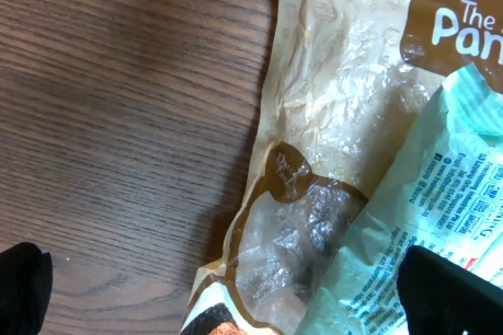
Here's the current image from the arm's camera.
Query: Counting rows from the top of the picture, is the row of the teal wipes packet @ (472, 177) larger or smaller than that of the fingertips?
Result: smaller
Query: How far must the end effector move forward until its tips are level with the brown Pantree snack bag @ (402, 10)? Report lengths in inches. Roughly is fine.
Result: about 2 inches
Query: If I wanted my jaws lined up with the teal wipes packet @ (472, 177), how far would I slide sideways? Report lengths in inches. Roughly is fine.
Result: right: 3 inches
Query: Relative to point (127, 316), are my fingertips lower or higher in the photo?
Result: higher
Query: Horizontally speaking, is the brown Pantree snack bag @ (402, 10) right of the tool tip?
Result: yes
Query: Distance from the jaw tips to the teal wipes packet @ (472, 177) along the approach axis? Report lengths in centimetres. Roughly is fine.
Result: about 1 centimetre
